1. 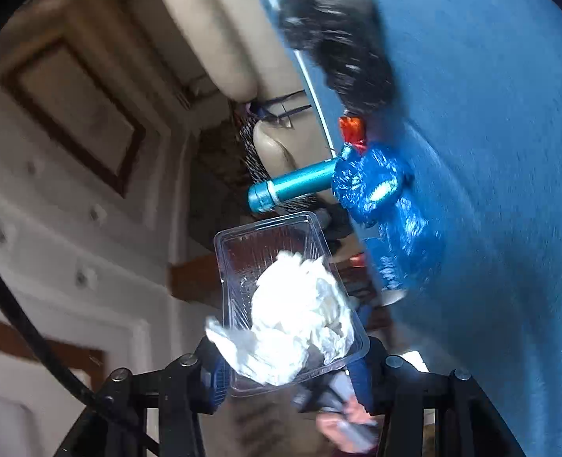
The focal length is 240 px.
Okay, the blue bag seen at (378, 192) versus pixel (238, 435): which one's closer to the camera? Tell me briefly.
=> Pretty sure it's the blue bag seen at (378, 192).
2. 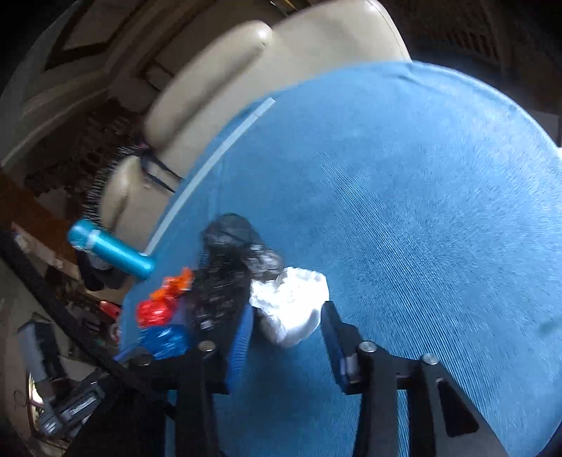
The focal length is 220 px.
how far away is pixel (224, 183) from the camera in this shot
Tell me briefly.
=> I'd say 0.40 m.
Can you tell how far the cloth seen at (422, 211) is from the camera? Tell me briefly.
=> 0.15 m or so.
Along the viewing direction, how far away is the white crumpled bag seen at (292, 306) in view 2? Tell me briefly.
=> 0.13 m or so.
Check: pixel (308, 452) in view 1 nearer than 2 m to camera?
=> no
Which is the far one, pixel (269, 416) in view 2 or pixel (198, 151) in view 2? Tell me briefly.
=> Probably pixel (198, 151) in view 2.
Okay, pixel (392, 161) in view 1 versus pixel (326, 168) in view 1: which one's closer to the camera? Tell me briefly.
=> Pretty sure it's pixel (392, 161) in view 1.
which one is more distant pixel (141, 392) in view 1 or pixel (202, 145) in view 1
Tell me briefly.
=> The farther one is pixel (202, 145) in view 1.
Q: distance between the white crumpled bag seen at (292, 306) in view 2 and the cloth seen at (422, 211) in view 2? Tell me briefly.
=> Looks like 0.13 m.
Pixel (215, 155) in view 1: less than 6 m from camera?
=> yes
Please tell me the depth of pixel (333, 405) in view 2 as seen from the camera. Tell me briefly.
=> About 0.12 m from the camera.
